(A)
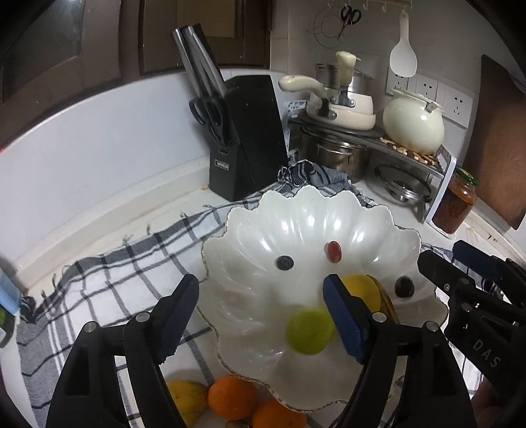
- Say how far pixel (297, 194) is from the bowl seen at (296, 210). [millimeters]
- About 26 mm
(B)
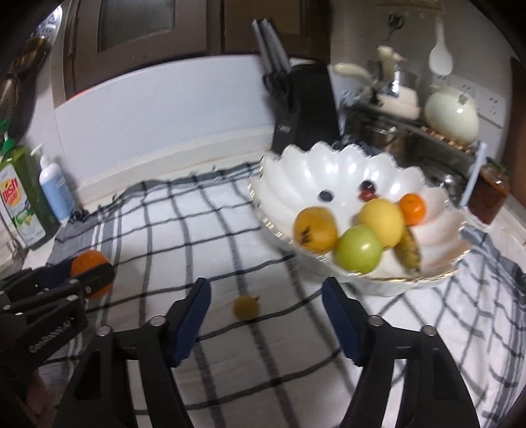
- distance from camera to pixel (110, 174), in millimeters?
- About 342 mm
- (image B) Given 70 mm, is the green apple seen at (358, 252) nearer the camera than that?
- Nope
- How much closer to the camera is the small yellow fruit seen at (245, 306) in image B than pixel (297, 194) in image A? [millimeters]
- 134 mm
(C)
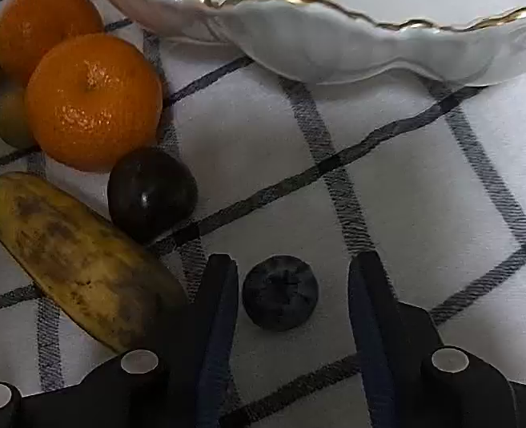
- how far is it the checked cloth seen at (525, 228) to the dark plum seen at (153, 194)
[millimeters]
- About 118 mm
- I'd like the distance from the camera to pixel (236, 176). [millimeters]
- About 166 mm
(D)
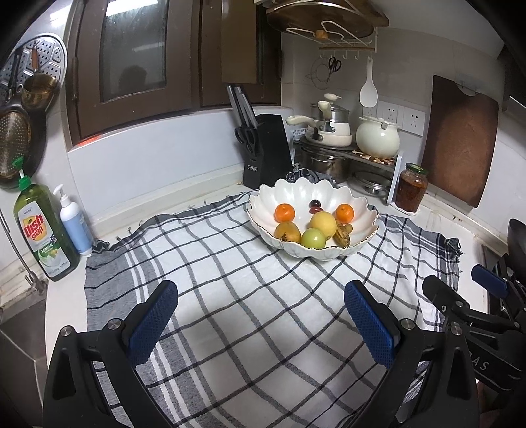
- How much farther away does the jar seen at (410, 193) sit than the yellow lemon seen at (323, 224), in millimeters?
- About 106 mm
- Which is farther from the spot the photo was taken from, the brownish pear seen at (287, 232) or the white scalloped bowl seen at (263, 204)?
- The white scalloped bowl
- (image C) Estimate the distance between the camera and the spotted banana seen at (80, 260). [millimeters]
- About 129 mm
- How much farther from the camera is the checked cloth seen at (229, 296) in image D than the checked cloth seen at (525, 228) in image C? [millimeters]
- 165 mm
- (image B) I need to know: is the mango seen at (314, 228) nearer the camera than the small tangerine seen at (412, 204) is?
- Yep
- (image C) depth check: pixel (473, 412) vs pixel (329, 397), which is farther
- Pixel (329, 397)
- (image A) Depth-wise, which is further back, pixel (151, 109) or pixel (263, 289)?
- Pixel (151, 109)
